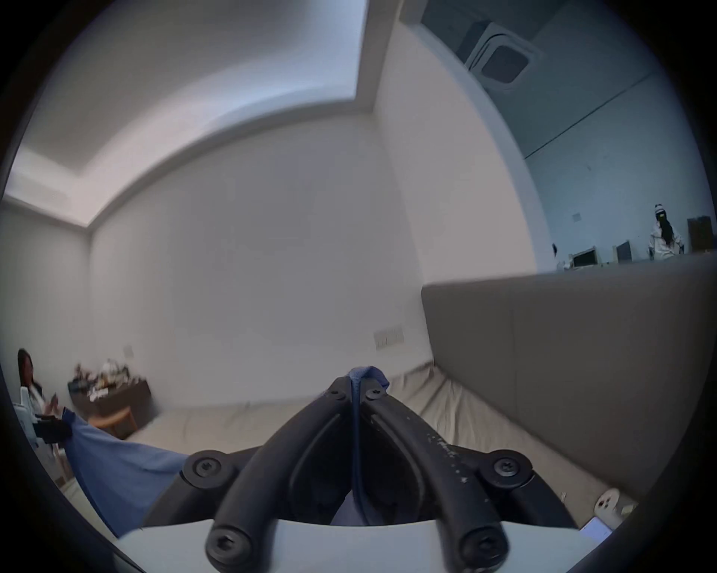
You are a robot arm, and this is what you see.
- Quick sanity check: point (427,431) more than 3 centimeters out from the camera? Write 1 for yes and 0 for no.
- 1
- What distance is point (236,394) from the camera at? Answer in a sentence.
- In camera coordinates, point (236,394) has a depth of 113.0 centimeters.
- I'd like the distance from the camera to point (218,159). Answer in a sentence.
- The distance between the lens and point (218,159) is 116.4 centimeters.
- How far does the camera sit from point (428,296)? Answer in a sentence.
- From the lens, point (428,296) is about 108.9 centimeters away.
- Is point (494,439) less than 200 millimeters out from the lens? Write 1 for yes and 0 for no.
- 0
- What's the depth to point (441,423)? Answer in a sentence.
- The camera is separated from point (441,423) by 65.8 centimeters.
